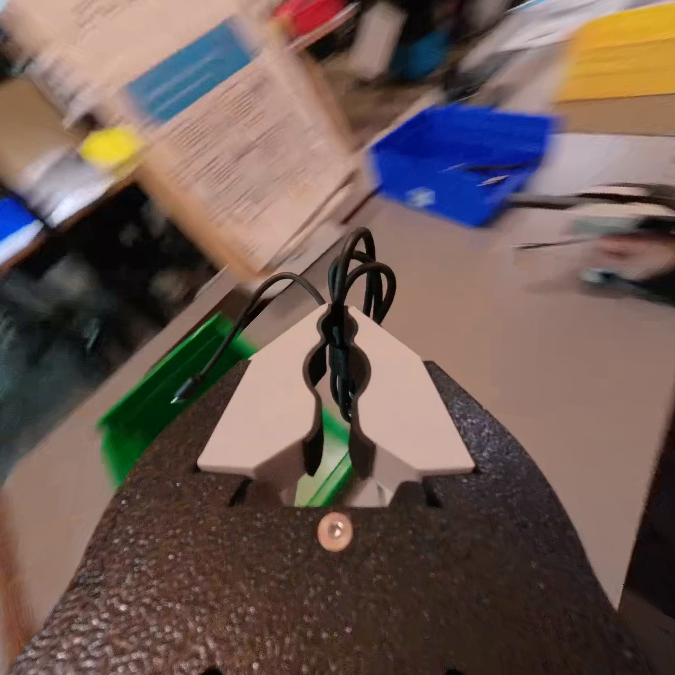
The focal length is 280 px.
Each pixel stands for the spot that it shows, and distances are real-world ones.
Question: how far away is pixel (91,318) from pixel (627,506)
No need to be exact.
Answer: About 236 centimetres.

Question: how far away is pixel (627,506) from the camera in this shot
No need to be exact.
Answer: About 28 centimetres.

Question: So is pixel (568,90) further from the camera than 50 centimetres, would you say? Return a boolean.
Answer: True

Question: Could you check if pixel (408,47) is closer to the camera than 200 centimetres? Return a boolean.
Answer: False

